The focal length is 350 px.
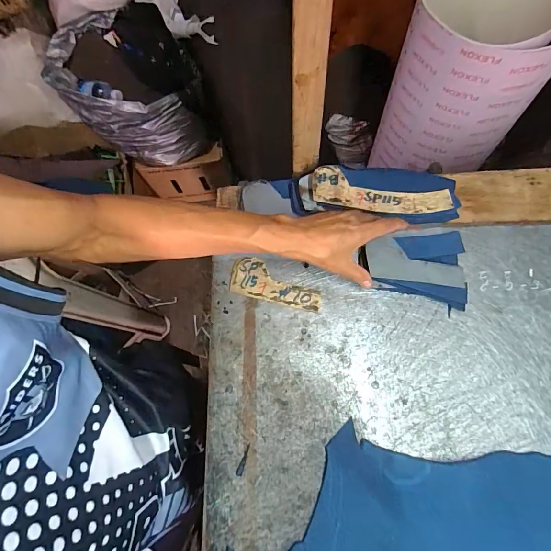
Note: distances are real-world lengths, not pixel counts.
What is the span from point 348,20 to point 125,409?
3.661 feet

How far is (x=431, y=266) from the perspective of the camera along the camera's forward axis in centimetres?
49.0

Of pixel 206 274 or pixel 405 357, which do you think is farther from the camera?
pixel 206 274

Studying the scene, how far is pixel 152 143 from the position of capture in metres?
1.222

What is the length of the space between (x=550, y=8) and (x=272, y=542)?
1137 mm

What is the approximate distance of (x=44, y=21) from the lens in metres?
1.174

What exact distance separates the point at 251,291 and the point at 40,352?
28.6 cm

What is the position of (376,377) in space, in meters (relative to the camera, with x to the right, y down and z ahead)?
(0.132, 0.131, 0.462)

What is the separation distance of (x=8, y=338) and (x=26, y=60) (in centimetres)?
148.0

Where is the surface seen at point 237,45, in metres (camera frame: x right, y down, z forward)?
(-0.121, -0.738, 1.085)

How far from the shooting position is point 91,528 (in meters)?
0.285

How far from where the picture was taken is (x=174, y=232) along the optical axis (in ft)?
1.237

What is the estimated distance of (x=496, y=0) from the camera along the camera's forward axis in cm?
74.3

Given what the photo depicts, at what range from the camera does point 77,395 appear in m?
0.305

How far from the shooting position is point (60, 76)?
104.5 centimetres

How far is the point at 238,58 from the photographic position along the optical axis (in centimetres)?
112.5

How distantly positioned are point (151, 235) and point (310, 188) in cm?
24.2

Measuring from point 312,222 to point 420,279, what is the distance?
0.178 metres

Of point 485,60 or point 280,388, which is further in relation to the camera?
point 485,60

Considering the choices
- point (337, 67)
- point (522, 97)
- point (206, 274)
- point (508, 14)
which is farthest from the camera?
point (206, 274)

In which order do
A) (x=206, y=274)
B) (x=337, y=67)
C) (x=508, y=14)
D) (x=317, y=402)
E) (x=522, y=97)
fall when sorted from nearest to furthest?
(x=317, y=402)
(x=522, y=97)
(x=508, y=14)
(x=337, y=67)
(x=206, y=274)

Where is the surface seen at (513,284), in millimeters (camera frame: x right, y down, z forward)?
(335, 12, 494)
